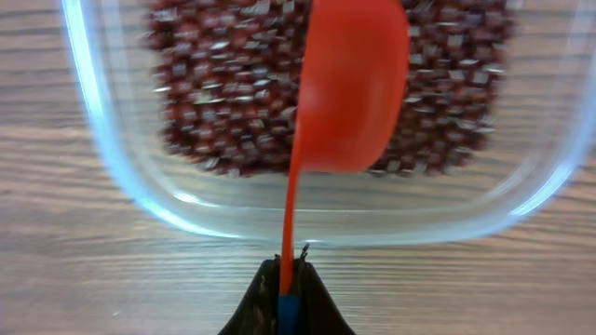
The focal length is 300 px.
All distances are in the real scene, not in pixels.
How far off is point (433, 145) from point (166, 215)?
6.25 inches

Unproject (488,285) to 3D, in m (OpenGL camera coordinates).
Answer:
(0.136, -0.084, -0.211)

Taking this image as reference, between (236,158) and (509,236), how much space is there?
185mm

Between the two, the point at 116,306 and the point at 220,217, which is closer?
the point at 220,217

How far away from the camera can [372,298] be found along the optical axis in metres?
0.216

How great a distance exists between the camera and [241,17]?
114 mm

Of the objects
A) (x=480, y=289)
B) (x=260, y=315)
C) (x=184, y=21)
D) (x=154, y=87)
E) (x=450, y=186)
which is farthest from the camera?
(x=480, y=289)

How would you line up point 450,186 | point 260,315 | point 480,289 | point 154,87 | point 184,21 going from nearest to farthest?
point 260,315 → point 184,21 → point 154,87 → point 450,186 → point 480,289

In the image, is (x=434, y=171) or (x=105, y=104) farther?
(x=105, y=104)

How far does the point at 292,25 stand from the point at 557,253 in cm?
22.6

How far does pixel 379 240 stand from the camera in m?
0.197

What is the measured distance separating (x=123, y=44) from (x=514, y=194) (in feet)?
0.783

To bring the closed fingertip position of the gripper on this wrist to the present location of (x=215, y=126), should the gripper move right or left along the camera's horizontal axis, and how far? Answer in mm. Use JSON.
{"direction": "left", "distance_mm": 33}

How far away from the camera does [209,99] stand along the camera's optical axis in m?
0.123

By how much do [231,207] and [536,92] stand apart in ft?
0.606

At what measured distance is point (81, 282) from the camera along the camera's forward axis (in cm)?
21.2

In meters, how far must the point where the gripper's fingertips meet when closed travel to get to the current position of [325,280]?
0.125

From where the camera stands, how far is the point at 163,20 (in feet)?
0.374

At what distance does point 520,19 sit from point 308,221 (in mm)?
156

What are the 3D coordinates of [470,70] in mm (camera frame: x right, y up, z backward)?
(69, 38, -117)

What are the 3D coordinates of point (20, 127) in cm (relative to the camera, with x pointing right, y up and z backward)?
(-15.6, 2.2, -17.0)

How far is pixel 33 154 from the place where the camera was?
0.576 feet

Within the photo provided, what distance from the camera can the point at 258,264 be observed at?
0.205 meters

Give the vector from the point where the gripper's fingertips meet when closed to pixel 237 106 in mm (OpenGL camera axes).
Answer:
(-23, 59, -28)

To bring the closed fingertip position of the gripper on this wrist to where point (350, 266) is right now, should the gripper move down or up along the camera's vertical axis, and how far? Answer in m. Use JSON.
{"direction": "down", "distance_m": 0.033}

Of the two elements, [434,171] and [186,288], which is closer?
[434,171]

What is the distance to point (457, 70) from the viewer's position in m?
0.118
